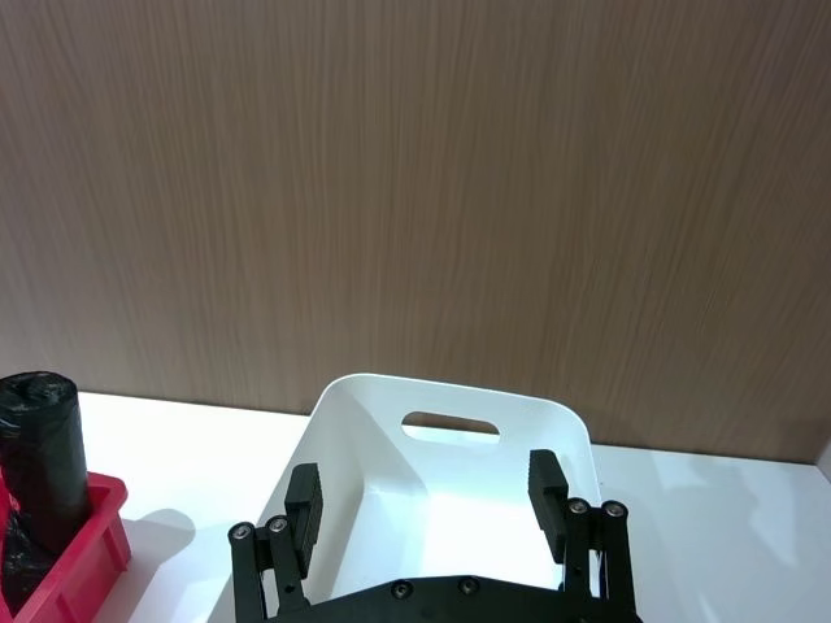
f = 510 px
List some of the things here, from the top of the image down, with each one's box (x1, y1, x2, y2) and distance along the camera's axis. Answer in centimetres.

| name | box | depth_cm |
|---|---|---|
| black plastic bag roll | [0, 373, 91, 613] | 29.7 |
| white plastic bin | [261, 374, 600, 604] | 43.8 |
| red plastic basket | [0, 474, 131, 623] | 32.0 |

